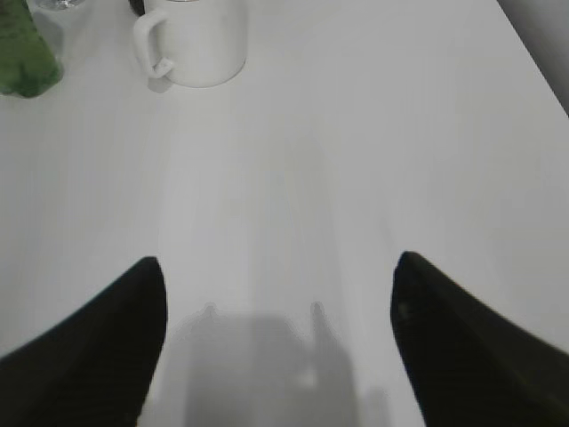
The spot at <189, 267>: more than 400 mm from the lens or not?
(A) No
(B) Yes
A
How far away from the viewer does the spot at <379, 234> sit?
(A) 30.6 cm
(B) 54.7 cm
A
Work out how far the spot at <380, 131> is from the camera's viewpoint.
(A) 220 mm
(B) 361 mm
B
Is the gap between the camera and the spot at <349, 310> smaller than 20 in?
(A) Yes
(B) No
A
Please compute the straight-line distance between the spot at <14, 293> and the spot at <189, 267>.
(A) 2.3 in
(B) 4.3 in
B
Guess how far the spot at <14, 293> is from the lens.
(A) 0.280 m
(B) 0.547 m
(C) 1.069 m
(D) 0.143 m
A
